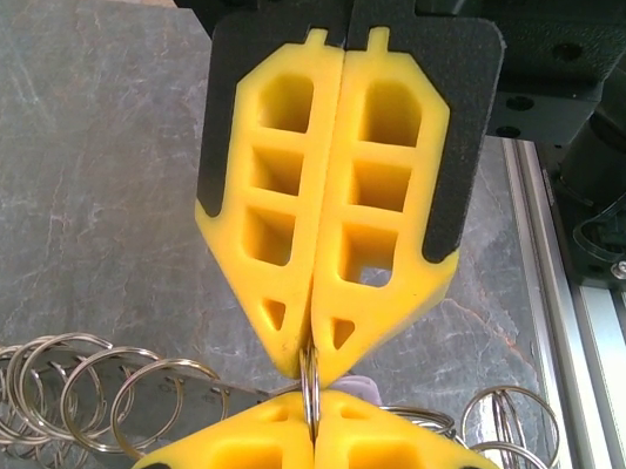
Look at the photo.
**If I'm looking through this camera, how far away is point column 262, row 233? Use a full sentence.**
From where the picture was taken, point column 262, row 233 is about 9.7 centimetres away.

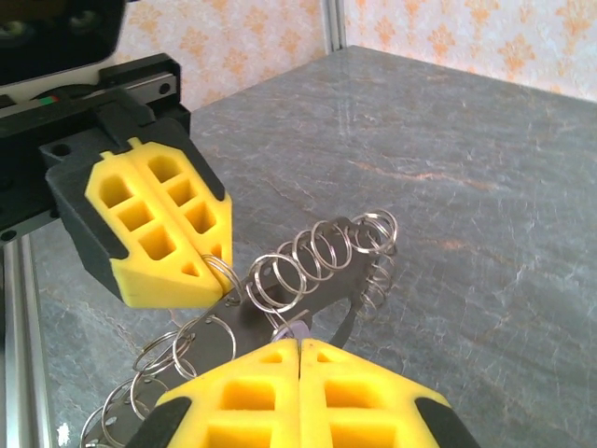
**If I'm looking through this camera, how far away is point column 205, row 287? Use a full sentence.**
From where the picture was taken, point column 205, row 287 is about 13.1 centimetres away.

